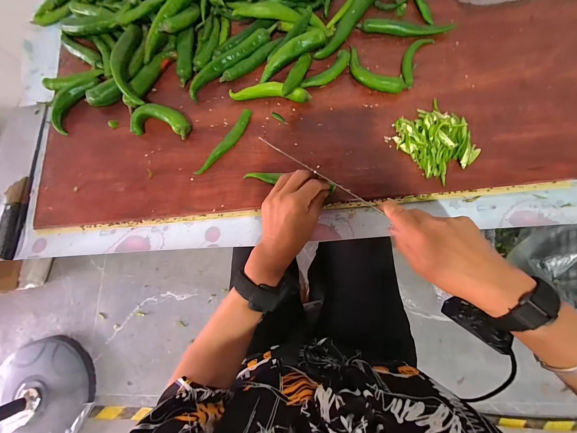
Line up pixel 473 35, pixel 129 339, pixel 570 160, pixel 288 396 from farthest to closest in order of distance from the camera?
pixel 129 339, pixel 473 35, pixel 570 160, pixel 288 396

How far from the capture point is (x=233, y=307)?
31.9 cm

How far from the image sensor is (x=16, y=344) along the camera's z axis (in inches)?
41.93

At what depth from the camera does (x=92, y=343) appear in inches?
41.87

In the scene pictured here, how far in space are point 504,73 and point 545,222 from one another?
234 millimetres

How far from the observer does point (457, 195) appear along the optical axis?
367 mm

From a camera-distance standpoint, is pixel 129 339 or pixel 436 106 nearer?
pixel 436 106

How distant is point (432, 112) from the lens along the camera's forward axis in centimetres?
38.3

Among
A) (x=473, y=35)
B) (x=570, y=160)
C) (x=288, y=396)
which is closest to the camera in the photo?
(x=288, y=396)

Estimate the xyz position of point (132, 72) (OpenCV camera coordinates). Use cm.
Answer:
(-26.4, -24.2, 42.2)

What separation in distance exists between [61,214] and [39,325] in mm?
1112

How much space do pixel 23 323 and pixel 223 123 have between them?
1.374m

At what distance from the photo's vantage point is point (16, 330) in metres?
1.064

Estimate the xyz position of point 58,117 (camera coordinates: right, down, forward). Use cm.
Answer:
(-40.1, -17.3, 43.7)

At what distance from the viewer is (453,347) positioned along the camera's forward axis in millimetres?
892

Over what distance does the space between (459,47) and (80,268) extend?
1514 mm

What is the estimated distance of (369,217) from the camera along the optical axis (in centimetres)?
37.2

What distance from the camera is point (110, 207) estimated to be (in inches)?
15.69

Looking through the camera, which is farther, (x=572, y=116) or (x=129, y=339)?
(x=129, y=339)

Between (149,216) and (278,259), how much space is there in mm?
221

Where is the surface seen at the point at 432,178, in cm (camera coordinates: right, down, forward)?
(21.2, -5.6, 36.8)

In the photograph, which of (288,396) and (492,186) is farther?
(492,186)

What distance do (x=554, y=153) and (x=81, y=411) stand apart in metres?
1.527
